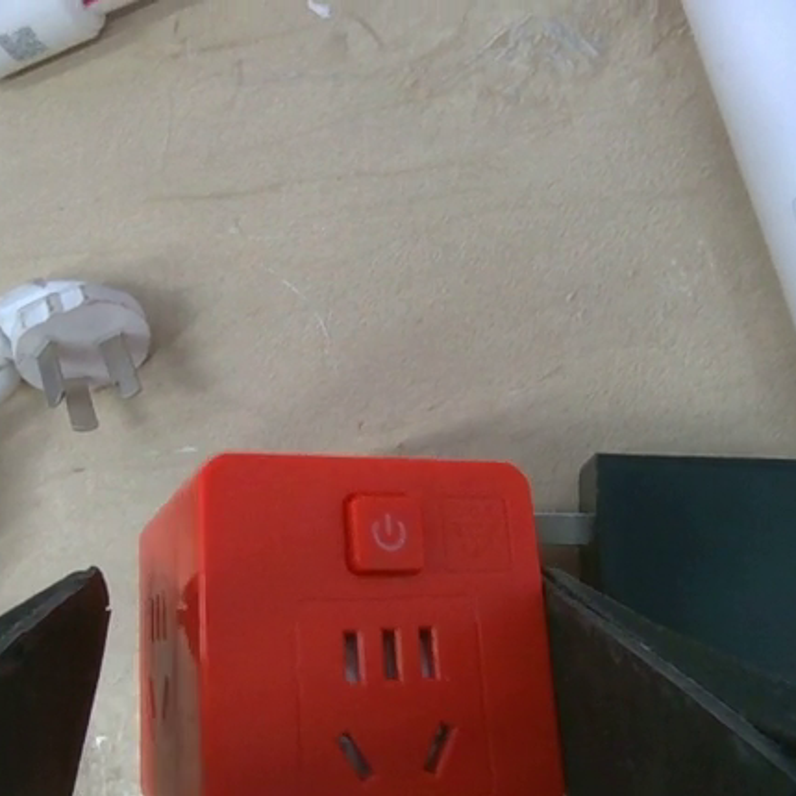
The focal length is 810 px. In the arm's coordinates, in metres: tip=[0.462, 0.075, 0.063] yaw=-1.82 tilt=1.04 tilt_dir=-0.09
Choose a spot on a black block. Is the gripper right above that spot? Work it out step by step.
Black block: pixel (713, 556)
Spot straight below the gripper: (317, 598)
Error right in the image ~ 0.072 m
Error up in the image ~ 0.008 m
Image right, in the arm's axes = (cos(yaw), sin(yaw)) = (cos(-1.82), sin(-1.82)) = (-0.247, -0.969)
Image up, in the arm's axes = (-sin(yaw), cos(yaw)) = (0.969, -0.247)
Move = error right * image right + error up * image up = 0.072 * (-0.247, -0.969) + 0.008 * (0.969, -0.247) = (-0.010, -0.072) m
Goal = tip + move = (0.462, 0.075) + (-0.010, -0.072) = (0.452, 0.003) m
Length of the move = sqrt((-0.010)**2 + (-0.072)**2) = 0.073 m
Lined up (within 0.02 m)? 0.073 >= 0.02, so no
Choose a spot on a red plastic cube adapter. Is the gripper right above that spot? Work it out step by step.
Red plastic cube adapter: pixel (352, 685)
Spot straight below the gripper: (317, 598)
Error right in the image ~ 0.013 m
Error up in the image ~ -0.013 m
Image right, in the arm's axes = (cos(yaw), sin(yaw)) = (cos(-1.82), sin(-1.82)) = (-0.247, -0.969)
Image up, in the arm's axes = (-sin(yaw), cos(yaw)) = (0.969, -0.247)
Move = error right * image right + error up * image up = 0.013 * (-0.247, -0.969) + (-0.013) * (0.969, -0.247) = (-0.016, -0.009) m
Goal = tip + move = (0.462, 0.075) + (-0.016, -0.009) = (0.446, 0.066) m
Length of the move = sqrt((-0.016)**2 + (-0.009)**2) = 0.018 m
Lined up (within 0.02 m)? 0.018 < 0.02, so yes
